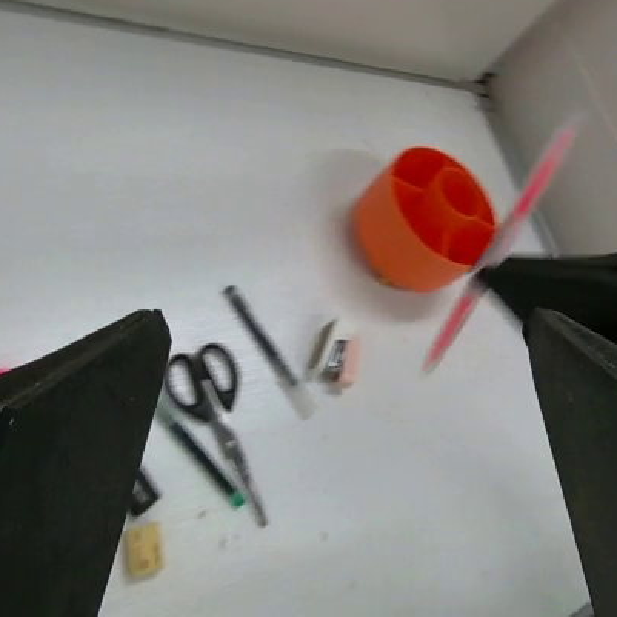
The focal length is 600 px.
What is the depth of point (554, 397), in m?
0.131
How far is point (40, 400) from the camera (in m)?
0.093
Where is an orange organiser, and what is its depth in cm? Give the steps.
Pixel: (422, 217)
Opposite edges: (376, 270), (471, 175)
Size in pixels = sqrt((471 - 376)**2 + (270 - 175)**2) = 134 px
Physical size ~ 14.8 cm
Depth = focal length * physical size / size in pixels = 600 * 14.8 / 134 = 66.3 cm
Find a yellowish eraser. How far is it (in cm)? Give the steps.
Pixel: (145, 556)
Opposite edges: (140, 524), (146, 576)
Size in pixels = sqrt((146 - 140)**2 + (576 - 524)**2) = 52 px
Physical size ~ 3.5 cm
Depth = focal length * physical size / size in pixels = 600 * 3.5 / 52 = 40.4 cm
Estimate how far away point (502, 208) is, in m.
0.873
